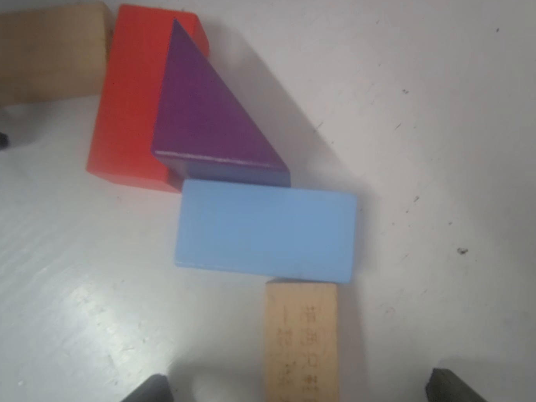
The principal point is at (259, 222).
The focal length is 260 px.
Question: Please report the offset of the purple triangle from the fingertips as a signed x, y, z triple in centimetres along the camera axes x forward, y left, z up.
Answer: (-1.5, 2.2, 7.5)

